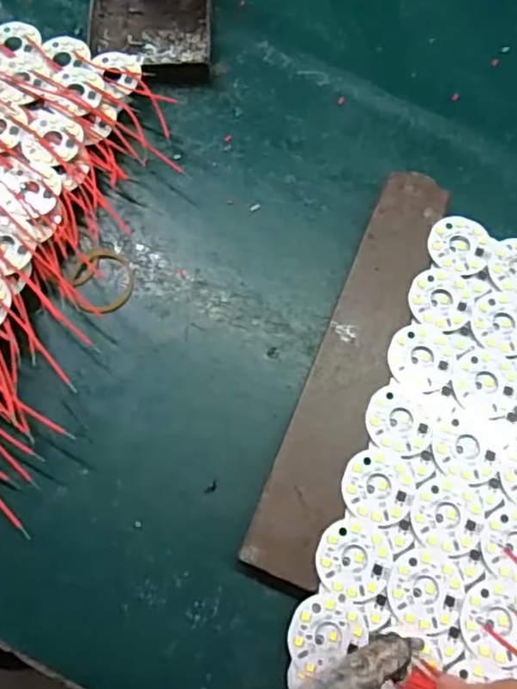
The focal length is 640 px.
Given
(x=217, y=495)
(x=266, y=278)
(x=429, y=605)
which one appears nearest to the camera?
(x=429, y=605)

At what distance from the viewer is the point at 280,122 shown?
0.348 metres

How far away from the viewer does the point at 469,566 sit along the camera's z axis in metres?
0.271

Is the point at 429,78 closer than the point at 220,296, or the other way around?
the point at 220,296

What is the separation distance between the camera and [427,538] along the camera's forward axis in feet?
0.897

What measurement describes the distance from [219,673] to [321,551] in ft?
0.212

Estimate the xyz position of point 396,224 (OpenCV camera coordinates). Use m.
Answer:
(0.069, -0.060, 0.313)

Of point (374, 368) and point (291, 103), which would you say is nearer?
point (374, 368)

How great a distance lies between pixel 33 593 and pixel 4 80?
0.254m

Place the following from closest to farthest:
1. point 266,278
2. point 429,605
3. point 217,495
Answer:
point 429,605 < point 217,495 < point 266,278

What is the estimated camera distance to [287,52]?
1.176 feet

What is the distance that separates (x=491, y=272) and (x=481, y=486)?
0.333 feet

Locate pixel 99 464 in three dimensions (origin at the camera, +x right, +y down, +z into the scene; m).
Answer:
(-0.072, 0.054, 0.298)

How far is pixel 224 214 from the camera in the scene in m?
0.332

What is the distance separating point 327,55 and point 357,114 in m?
0.043

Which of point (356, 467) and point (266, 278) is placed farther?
point (266, 278)

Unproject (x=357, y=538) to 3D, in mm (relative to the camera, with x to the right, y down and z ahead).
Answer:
(42, 80, 273)

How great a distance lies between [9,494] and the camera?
0.951 ft

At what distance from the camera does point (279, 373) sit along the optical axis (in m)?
0.308

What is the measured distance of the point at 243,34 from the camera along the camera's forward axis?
1.189 ft

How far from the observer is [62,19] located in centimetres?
36.6

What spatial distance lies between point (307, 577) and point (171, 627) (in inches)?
2.44

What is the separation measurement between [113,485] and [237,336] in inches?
3.50
